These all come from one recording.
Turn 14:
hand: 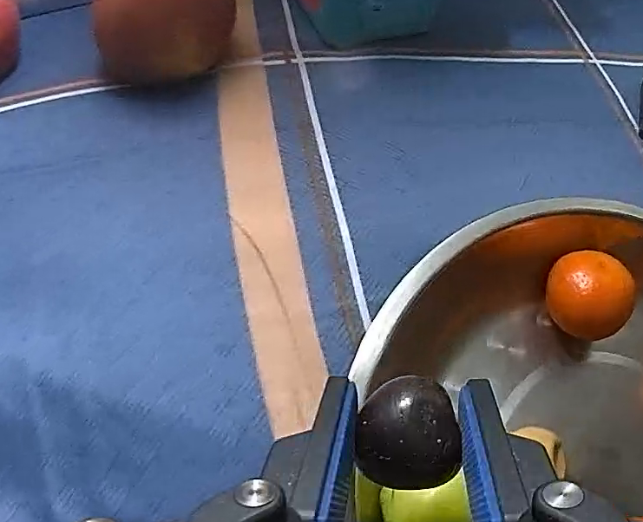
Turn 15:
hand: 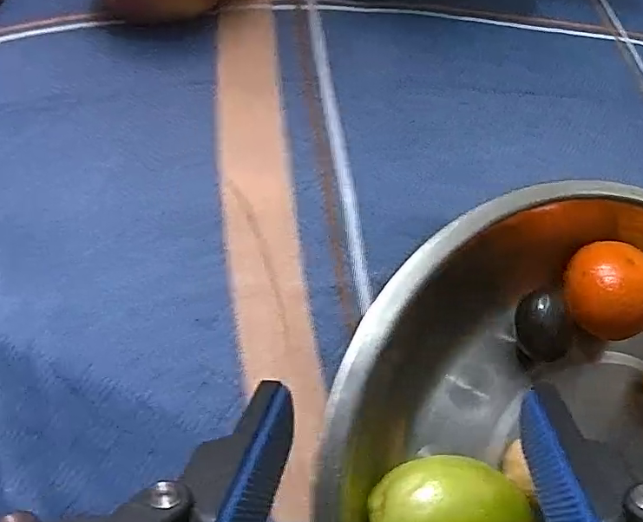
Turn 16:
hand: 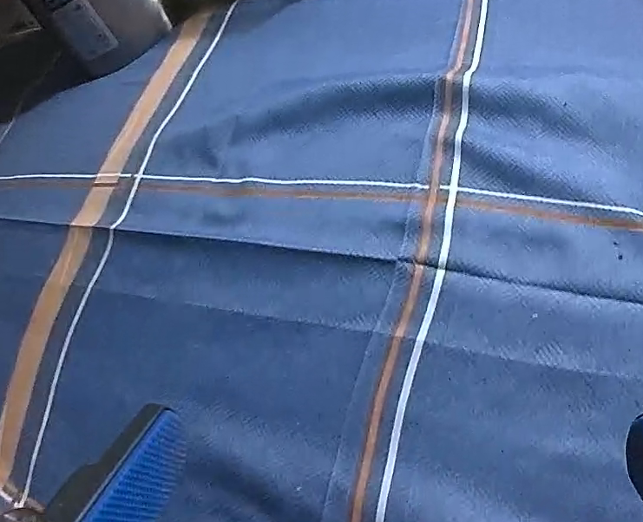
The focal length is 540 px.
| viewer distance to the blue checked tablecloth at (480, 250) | 22.8 centimeters. |
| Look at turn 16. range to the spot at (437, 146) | 26.2 centimeters. |
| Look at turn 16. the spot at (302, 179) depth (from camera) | 28.2 centimeters. |
